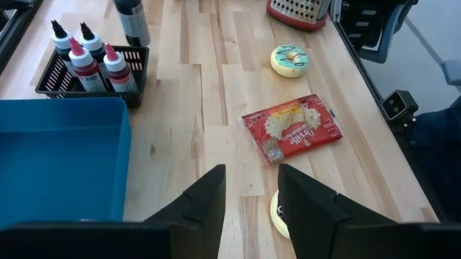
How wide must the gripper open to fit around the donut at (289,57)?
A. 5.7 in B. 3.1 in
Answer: B
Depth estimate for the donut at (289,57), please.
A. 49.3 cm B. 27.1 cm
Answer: A
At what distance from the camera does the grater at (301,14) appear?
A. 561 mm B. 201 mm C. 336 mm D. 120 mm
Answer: A
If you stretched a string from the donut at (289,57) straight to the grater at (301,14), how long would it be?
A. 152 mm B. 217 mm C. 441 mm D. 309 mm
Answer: A
